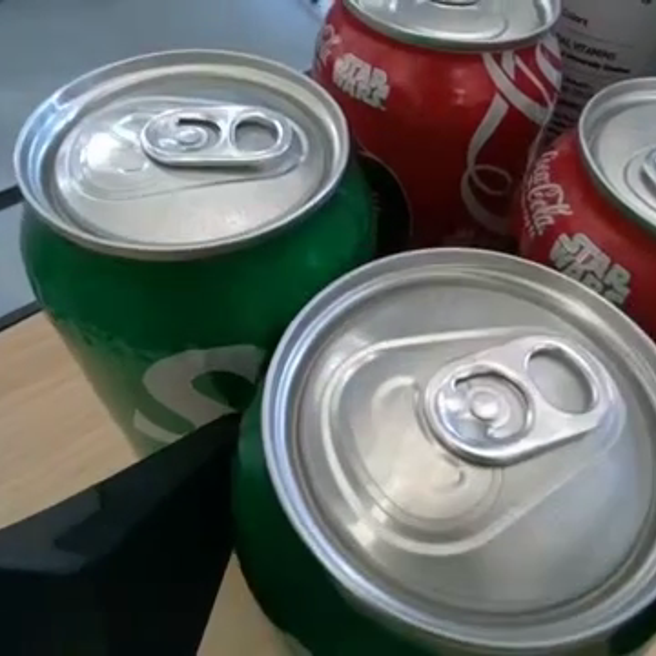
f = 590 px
Quick one: lateral offset from the jaws to the green Sprite can located at (x=199, y=215) in cm? Use a full sentence.
Measured sideways from the fingers, the position of the green Sprite can located at (x=199, y=215) is 3.7 centimetres to the left.
In the robot's wrist image, does the tool tip move up or down to aim at the green Sprite can located at (x=199, y=215)? Use a full sentence.
In the wrist camera frame, the gripper points at the green Sprite can located at (x=199, y=215) by going up.
